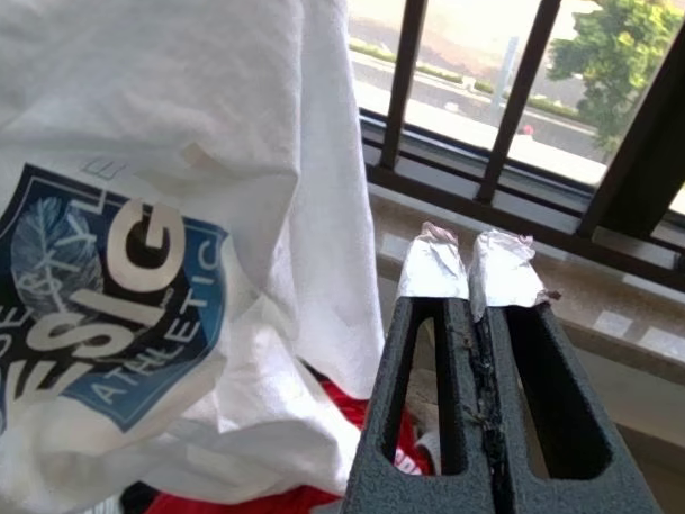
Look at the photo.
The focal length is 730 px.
Input: Please tell me the depth of pixel column 479, row 88 as seen from the camera.
Output: 85cm.
Input: Please give distance of pixel column 479, row 88 from pixel column 651, row 268.
Output: approx 29cm
Input: How far does pixel column 614, row 279 lie from the point of view of this shot?
Output: Depth: 83cm.
Input: Checking: how far is pixel column 458, row 197 from my camera right now?
Output: Close to 85cm.
Input: For this image, is pixel column 492, row 78 less than 200cm away from the camera?
Output: Yes
Input: please estimate depth for pixel column 426, row 171
Output: Its depth is about 87cm.
Input: Find the distance between pixel column 651, row 268 and the camera.
Output: That's 81cm.
